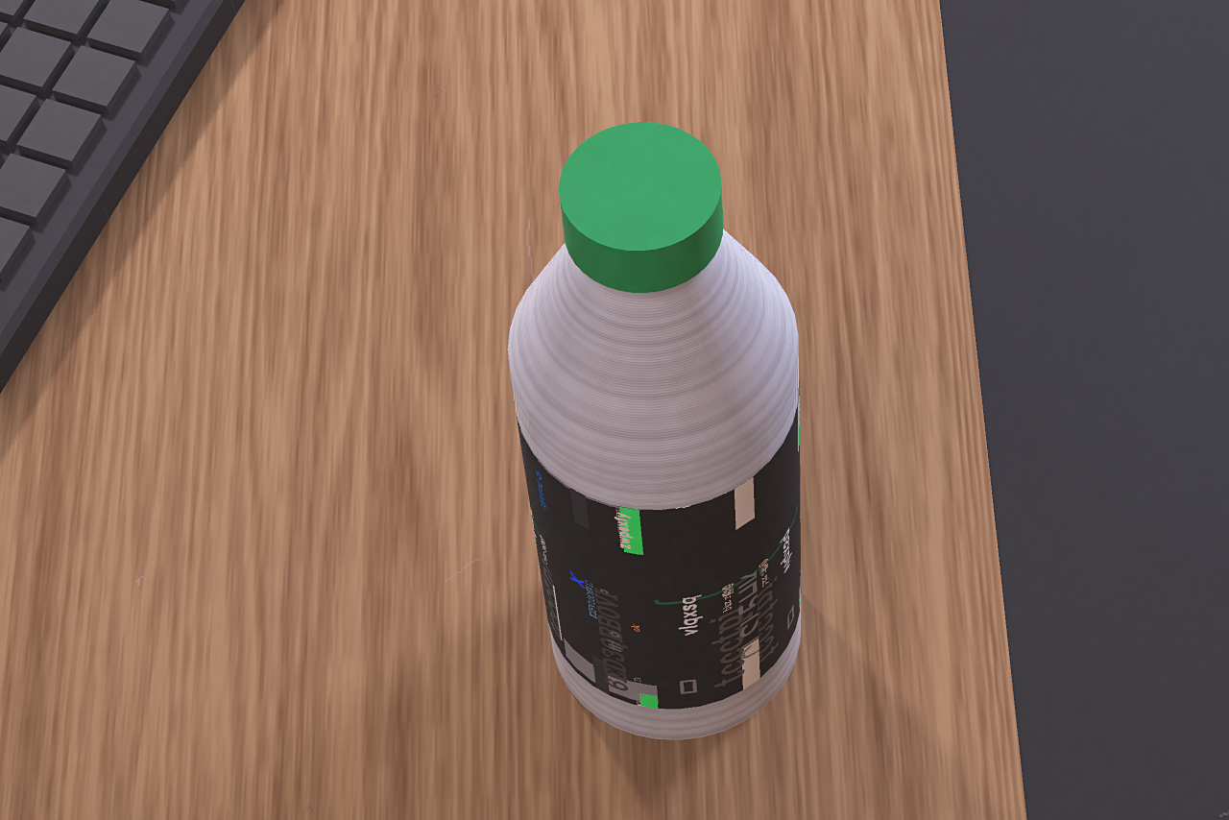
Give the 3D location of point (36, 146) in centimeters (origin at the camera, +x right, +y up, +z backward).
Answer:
(-14.7, 6.7, -74.6)

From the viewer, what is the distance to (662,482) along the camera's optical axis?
22.48 inches

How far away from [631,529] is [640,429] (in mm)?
32

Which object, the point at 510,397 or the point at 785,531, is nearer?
the point at 785,531

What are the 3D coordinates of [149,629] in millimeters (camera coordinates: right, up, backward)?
(-109, -51, -685)

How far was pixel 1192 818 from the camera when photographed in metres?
0.644

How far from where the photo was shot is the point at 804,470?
699 mm

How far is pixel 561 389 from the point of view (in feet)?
1.854

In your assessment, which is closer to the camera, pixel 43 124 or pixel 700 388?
pixel 700 388

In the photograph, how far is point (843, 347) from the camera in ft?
2.357

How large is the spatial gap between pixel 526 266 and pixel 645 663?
0.142 meters

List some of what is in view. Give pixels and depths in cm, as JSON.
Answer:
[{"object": "bottle", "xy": [661, 443], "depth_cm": 56.3}]

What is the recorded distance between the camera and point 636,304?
548 mm

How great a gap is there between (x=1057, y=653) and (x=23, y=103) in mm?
299

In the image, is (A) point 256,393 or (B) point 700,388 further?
(A) point 256,393

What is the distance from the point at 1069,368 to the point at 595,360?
0.630 feet

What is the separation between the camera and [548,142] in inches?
29.89

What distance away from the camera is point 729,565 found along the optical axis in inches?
23.76
